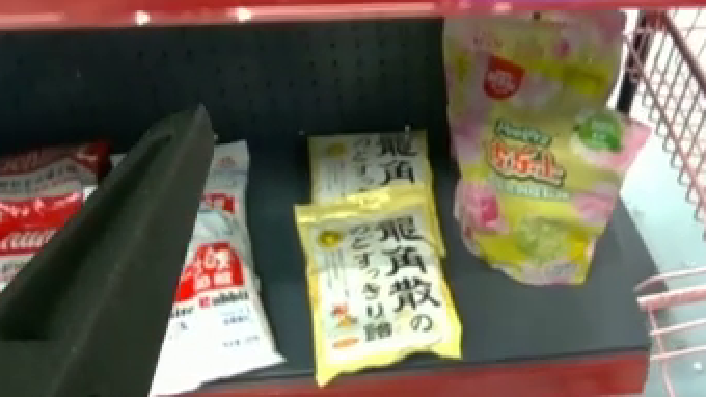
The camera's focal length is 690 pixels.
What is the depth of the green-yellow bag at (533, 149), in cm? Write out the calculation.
Actual size ≈ 16.3 cm
Edge pixels: (454, 155), (644, 141)
Size in pixels = √((644 - 454)² + (155 - 141)²) = 191 px
Depth = focal length · actual size / size in pixels = 690 · 16.3 / 191 = 58.9 cm
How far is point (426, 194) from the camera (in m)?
0.673
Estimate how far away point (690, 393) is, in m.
0.996
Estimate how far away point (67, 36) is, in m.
0.636
